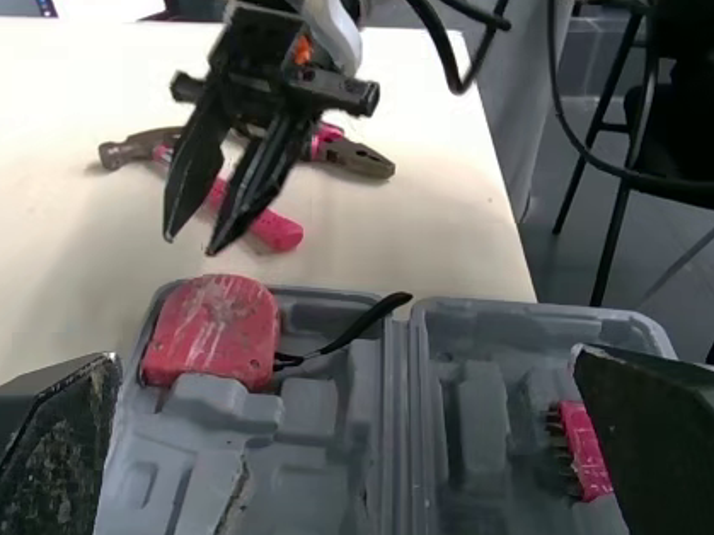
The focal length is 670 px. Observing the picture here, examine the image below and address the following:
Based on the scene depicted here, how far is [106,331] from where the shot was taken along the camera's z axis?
1.057 ft

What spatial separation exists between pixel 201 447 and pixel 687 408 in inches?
8.52

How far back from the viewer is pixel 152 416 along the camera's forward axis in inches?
10.67

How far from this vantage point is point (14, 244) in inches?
15.13

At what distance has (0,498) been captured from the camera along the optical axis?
2.28 inches

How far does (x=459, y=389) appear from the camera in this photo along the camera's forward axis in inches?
11.54

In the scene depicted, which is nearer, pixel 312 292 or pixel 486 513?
pixel 486 513

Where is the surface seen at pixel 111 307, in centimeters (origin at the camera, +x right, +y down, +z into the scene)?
(-12.7, 2.1, 33.8)

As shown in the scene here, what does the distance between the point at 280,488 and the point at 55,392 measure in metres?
0.187

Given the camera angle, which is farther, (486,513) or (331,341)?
(331,341)

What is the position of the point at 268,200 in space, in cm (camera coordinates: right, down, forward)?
(-4.0, -3.0, 30.1)

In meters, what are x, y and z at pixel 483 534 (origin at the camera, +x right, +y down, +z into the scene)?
(0.045, 0.094, 0.236)

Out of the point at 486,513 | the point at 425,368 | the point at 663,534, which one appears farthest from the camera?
the point at 425,368

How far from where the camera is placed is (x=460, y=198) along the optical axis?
447mm

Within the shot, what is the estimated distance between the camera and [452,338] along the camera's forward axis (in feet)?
1.061

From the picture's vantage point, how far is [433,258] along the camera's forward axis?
39.0cm

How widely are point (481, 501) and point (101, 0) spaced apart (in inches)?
42.90

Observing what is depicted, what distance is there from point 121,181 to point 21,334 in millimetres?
158

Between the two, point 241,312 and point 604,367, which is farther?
point 241,312

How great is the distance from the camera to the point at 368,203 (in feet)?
1.441

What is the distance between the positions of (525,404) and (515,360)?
0.086 feet

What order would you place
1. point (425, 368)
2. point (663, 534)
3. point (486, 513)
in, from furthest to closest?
point (425, 368), point (486, 513), point (663, 534)

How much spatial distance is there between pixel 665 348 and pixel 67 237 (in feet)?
1.067
